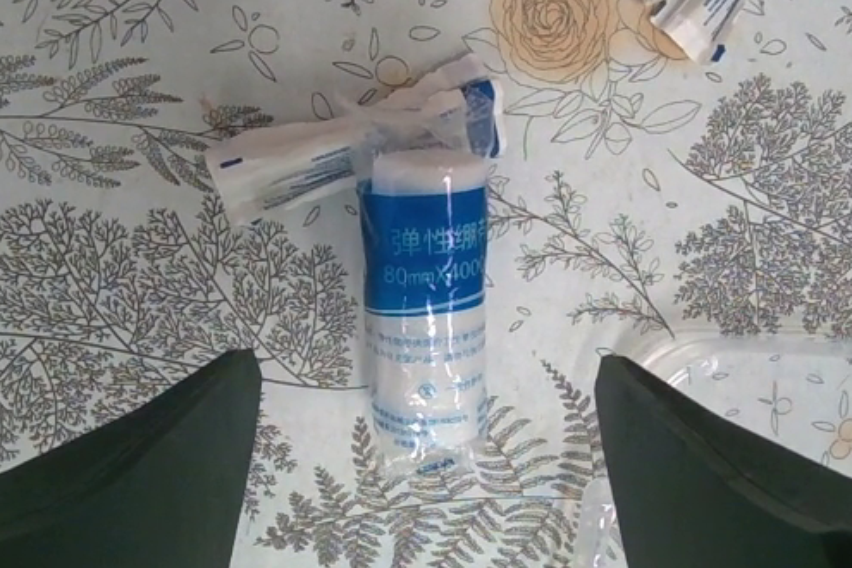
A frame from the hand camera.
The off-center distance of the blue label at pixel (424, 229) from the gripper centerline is 0.2 cm to the left.
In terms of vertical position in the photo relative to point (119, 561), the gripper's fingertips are further up.
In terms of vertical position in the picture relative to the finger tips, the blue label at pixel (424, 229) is further up.
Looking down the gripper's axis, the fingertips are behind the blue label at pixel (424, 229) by 5.0 cm.
